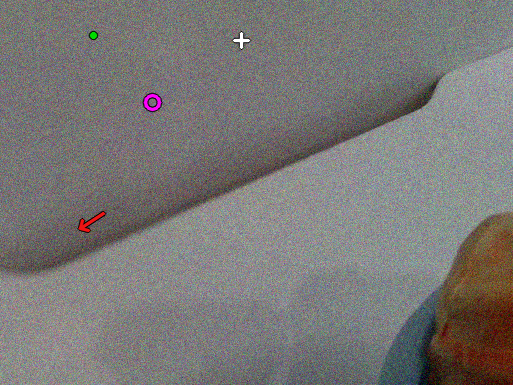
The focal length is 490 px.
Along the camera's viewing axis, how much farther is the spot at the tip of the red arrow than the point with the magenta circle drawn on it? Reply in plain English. Subtracting the depth of the point with the magenta circle drawn on it from that of the spot at the tip of the red arrow gives 48 mm.
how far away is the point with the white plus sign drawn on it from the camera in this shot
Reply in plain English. In camera coordinates, the point with the white plus sign drawn on it has a depth of 275 mm.
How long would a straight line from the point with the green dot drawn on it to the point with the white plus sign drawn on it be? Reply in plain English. In the real scene, the point with the green dot drawn on it and the point with the white plus sign drawn on it are separated by 83 mm, point to point.
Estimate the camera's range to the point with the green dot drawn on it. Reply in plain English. From the viewpoint of this photo, the point with the green dot drawn on it is 227 mm away.
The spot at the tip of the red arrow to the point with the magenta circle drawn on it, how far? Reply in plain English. The spot at the tip of the red arrow and the point with the magenta circle drawn on it sit about 105 mm from each other.
